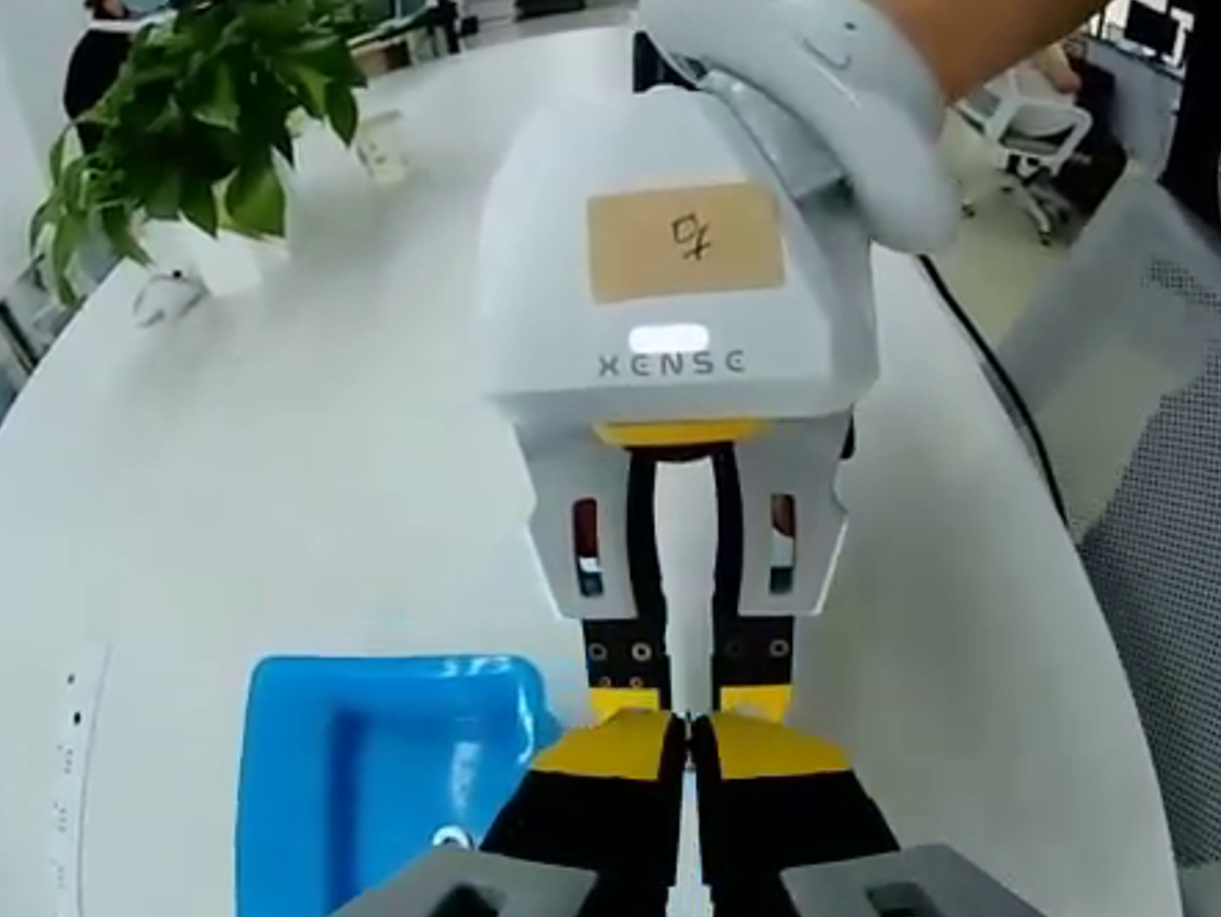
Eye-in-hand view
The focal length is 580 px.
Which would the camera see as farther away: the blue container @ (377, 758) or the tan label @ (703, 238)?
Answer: the blue container
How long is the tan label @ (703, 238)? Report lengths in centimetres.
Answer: around 2.6 centimetres
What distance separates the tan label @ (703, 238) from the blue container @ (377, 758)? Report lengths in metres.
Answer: around 0.238 metres
